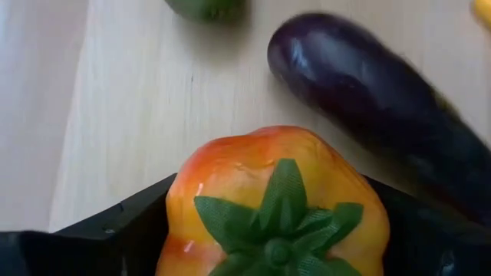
To drag a cursor across this photo from the orange-red pepper located at [277, 207] to the purple eggplant located at [368, 84], which way would you move the mouse, left or right? Right.
First claim: the orange-red pepper located at [277, 207] is not nearer the camera than the purple eggplant located at [368, 84]. Second claim: the purple eggplant located at [368, 84] is not nearer the camera than the orange-red pepper located at [277, 207]. Which is accurate, the first claim or the second claim? The second claim.
Scanning the photo from top to bottom, do you reach the purple eggplant located at [368, 84] before the orange-red pepper located at [277, 207]? Yes.
After mirroring the image horizontally, which of the two has the smaller x coordinate, the purple eggplant located at [368, 84] or the orange-red pepper located at [277, 207]? The purple eggplant.
